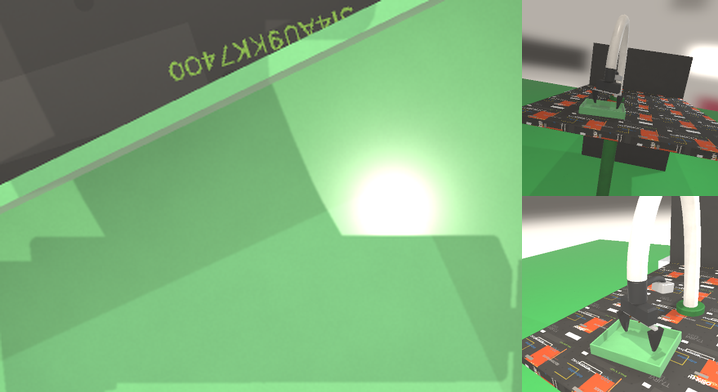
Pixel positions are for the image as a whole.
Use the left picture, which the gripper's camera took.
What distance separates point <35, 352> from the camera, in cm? 15.1 cm.
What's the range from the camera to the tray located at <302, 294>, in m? 0.139 m.
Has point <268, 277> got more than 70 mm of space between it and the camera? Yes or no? Yes.
